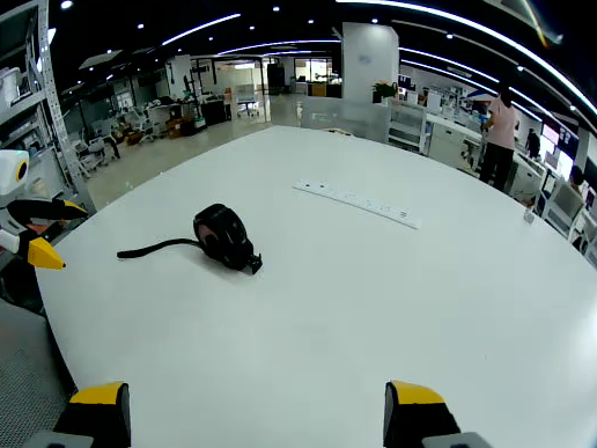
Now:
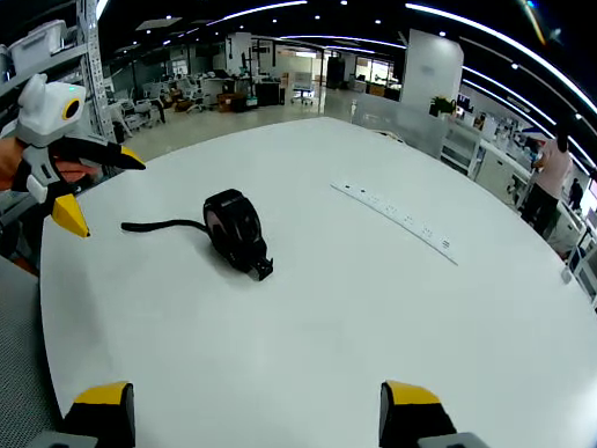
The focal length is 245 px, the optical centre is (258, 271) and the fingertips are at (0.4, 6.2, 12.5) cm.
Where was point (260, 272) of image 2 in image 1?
[252, 267]
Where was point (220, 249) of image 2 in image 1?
[214, 255]
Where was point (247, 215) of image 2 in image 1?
[233, 222]
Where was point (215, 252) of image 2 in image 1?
[210, 260]
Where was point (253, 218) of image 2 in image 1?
[239, 223]
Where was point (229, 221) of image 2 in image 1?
[220, 229]
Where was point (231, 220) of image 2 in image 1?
[222, 228]
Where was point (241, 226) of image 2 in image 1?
[230, 231]
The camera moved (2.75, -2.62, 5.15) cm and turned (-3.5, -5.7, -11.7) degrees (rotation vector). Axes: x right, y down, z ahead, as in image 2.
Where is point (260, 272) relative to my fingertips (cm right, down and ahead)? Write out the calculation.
Same point in image 1: (252, 267)
Lens distortion: small
Without the rotation = (252, 267) rotated by (3.5, 5.7, 11.7) degrees = (279, 253)
Parallax in x = 279 − 260 = 19 px
Pixels from centre = 279 − 258 = 21 px
Depth = (focal length × move right − pixels from centre × move ahead) ÷ parallax = (245 × 2.75 − 21 × 5.15) ÷ 19 = (673.75 − 108.15) ÷ 19 = 565.6 ÷ 19 = 29.8 cm
Right of the camera = (x − centre x) × depth ÷ focal length = (260 − 258) × 29.8 ÷ 245 = 0.2 cm
Down from the camera = (y − centre y) × depth ÷ focal length = (272 − 271) × 29.8 ÷ 245 = 0.1 cm
Offset = (right, down, depth) − fingertips = (0.2, 0.1, 29.8) − (0.4, 6.2, 12.5) = (-0.2, -6.1, 17.3) cm
Between the fingers? no
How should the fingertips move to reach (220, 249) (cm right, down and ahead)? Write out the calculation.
Same point in image 1: (214, 255)
Lens distortion: small
Without the rotation = (214, 255) rotated by (3.5, 5.7, 11.7) degrees = (244, 234)
Parallax in x = 244 − 220 = 24 px
Pixels from centre = 244 − 258 = -14 px
Depth = (focal length × move right − pixels from centre × move ahead) ÷ parallax = (245 × 2.75 − (-14) × 5.15) ÷ 24 = (673.75 − (-72.1)) ÷ 24 = 745.85 ÷ 24 = 31.1 cm
Right of the camera = (x − centre x) × depth ÷ focal length = (220 − 258) × 31.1 ÷ 245 = -4.8 cm
Down from the camera = (y − centre y) × depth ÷ focal length = (249 − 271) × 31.1 ÷ 245 = -2.8 cm
Offset = (right, down, depth) − fingertips = (-4.8, -2.8, 31.1) − (0.4, 6.2, 12.5) = (-5.2, -9.0, 18.6) cm
Between the fingers? no
